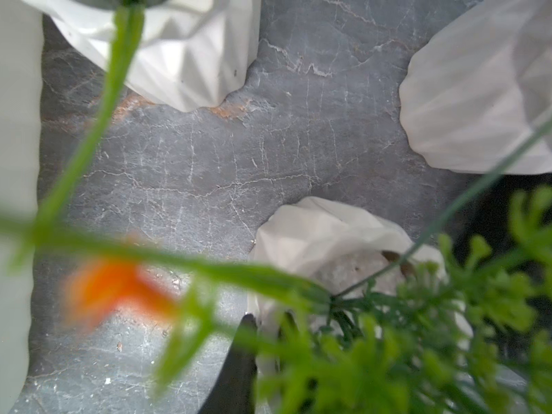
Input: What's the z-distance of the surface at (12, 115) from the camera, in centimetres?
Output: 10.4 cm.
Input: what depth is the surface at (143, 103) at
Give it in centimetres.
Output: 14.0 cm.
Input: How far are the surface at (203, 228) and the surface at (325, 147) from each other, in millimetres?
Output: 96 mm.
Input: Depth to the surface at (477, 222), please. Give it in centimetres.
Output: 17.6 cm.
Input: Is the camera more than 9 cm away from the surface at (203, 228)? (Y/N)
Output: Y.
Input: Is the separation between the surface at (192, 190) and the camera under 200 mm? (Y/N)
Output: Y.
